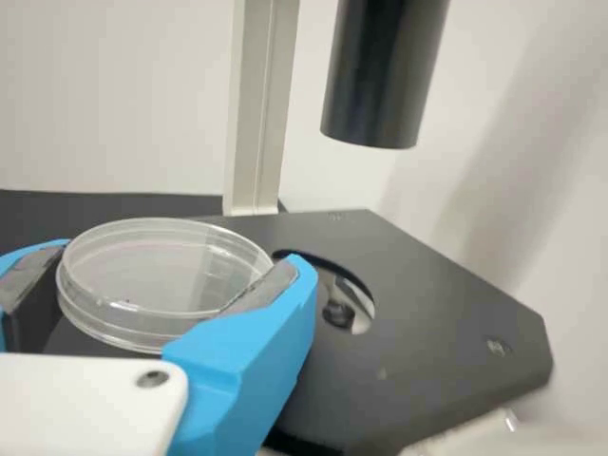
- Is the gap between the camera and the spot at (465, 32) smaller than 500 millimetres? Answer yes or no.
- yes
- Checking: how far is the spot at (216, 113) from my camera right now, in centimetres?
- Its depth is about 78.4 centimetres.
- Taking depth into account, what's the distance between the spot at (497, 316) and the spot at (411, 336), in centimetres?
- Best guess: 5.3 centimetres.
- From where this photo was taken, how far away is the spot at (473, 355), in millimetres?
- Maybe 178 millimetres.
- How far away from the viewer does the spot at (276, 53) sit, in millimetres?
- The spot at (276, 53) sits about 292 millimetres away.
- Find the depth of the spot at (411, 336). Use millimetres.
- Roughly 184 millimetres.
